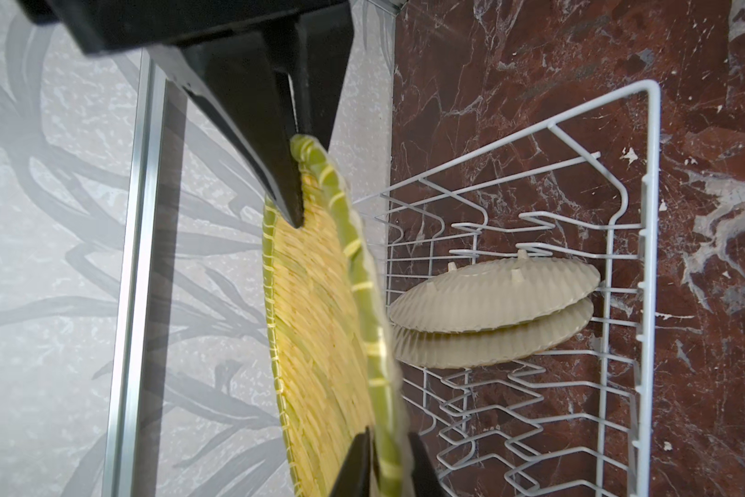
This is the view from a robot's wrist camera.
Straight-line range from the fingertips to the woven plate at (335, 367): 6.2 cm.
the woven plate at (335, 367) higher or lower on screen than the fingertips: Higher.
